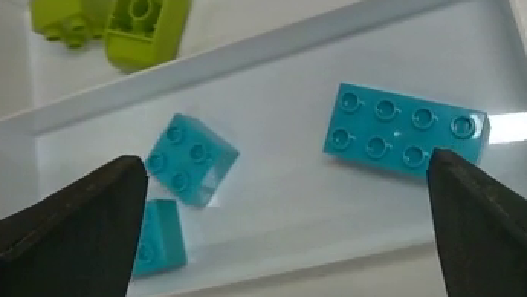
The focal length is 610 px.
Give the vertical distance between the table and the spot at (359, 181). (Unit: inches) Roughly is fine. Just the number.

0

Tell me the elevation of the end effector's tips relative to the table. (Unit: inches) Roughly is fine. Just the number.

5

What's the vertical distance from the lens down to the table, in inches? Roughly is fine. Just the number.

11

